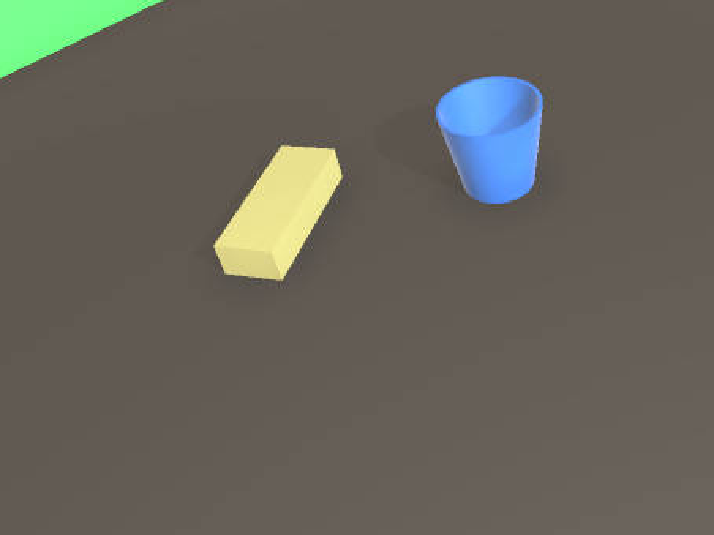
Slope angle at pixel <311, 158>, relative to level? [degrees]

0°.

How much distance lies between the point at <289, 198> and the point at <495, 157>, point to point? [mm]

180 millimetres.

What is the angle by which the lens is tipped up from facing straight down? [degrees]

48°.

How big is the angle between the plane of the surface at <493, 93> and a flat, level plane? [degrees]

80°.

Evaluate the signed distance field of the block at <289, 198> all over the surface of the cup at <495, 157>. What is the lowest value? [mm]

110 millimetres.

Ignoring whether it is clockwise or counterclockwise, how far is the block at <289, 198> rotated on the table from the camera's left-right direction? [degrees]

69°.

